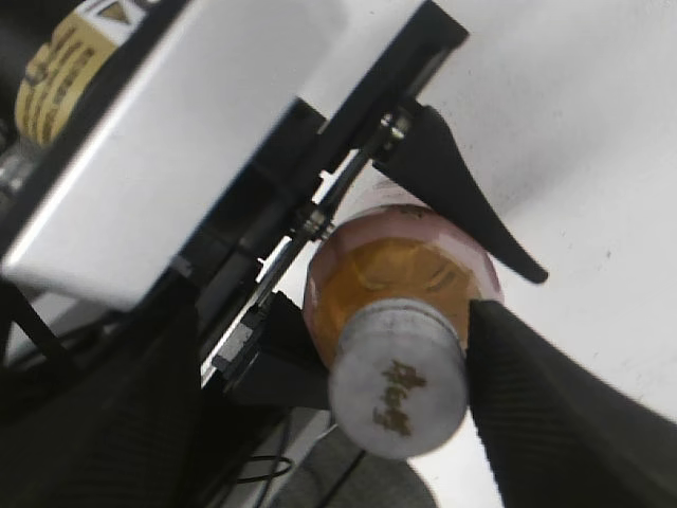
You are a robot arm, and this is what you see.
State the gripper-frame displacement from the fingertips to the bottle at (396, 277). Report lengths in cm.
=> right by 1.7 centimeters; up by 0.5 centimeters; forward by 2.2 centimeters
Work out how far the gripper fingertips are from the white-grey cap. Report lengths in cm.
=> 2.0 centimeters
